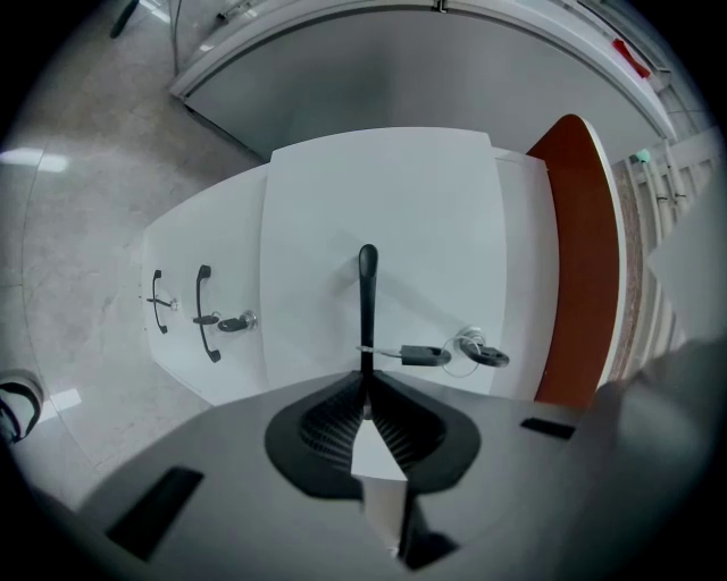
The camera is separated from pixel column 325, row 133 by 18.5 in.
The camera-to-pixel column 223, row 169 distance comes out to 16.7 in.
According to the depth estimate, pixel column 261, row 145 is 18.8 in from the camera.
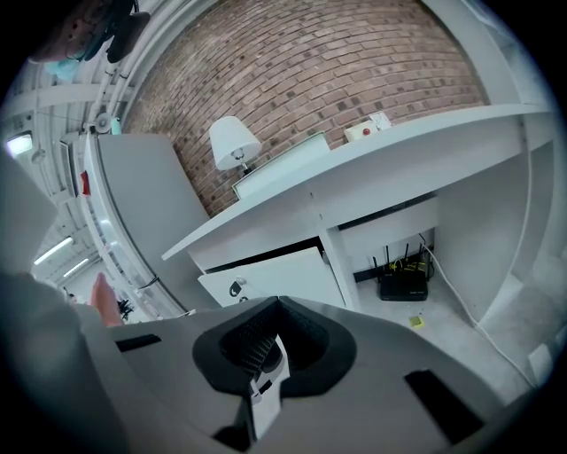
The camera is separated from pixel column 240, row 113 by 22.0 in.
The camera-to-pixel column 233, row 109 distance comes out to 21.8 in.
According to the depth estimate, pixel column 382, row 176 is 5.0 in from the camera.
